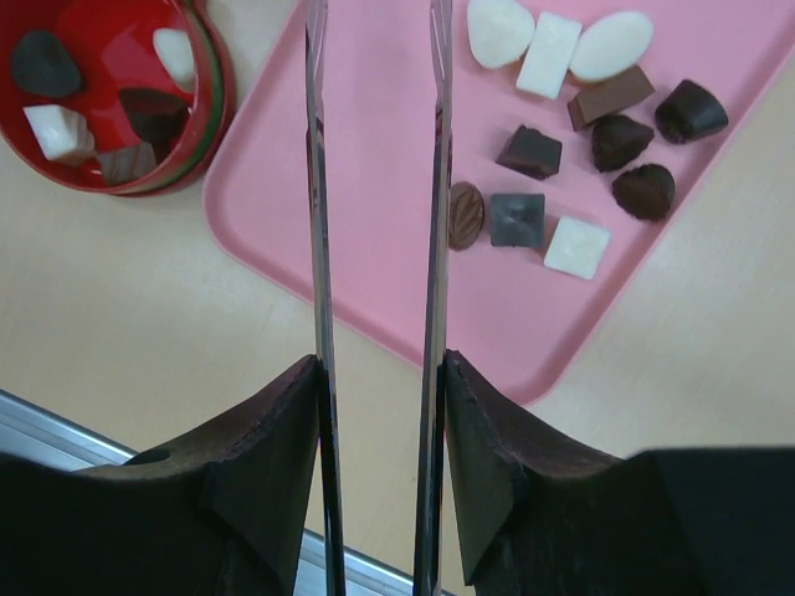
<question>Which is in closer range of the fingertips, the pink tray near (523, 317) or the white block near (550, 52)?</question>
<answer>The pink tray</answer>
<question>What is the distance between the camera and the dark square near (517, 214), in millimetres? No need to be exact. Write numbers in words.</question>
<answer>Two hundred forty-three millimetres</answer>
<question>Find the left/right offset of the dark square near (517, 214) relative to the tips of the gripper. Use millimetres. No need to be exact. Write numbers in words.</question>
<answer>Right sixty-four millimetres</answer>
